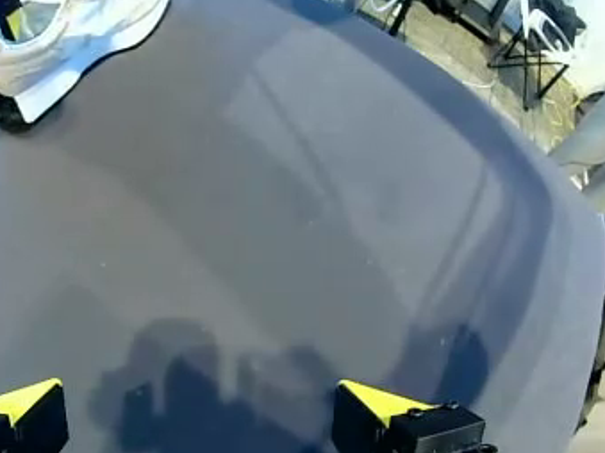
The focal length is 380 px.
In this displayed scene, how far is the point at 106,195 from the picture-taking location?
0.301 meters

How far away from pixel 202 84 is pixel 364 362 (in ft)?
1.040

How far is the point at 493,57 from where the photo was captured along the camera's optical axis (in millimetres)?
1972

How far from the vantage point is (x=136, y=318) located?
27.1 cm

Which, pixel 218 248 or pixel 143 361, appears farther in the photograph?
pixel 218 248

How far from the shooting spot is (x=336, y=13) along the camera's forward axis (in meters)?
0.483

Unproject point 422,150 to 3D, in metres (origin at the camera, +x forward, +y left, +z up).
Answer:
(0.416, -0.141, 0.086)

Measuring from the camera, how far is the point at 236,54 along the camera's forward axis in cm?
40.3

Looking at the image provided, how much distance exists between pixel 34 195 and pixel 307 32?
378 mm

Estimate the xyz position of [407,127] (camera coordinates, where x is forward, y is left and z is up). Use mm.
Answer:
(424, -128, 114)

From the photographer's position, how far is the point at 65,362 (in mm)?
240

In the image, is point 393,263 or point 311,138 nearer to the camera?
point 393,263

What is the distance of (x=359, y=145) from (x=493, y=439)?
1.125 feet

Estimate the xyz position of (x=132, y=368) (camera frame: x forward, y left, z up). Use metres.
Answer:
(0.255, 0.127, -0.111)

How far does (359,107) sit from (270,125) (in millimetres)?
112

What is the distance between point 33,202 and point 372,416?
1.086 feet

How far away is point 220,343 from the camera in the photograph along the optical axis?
282 millimetres

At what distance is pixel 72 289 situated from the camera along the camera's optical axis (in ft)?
0.863

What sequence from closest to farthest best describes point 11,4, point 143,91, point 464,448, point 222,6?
point 464,448 → point 11,4 → point 143,91 → point 222,6

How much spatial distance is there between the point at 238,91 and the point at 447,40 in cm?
201.4

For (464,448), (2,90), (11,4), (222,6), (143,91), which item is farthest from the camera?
(222,6)

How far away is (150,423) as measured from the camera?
243 mm

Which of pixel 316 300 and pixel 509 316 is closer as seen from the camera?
pixel 316 300
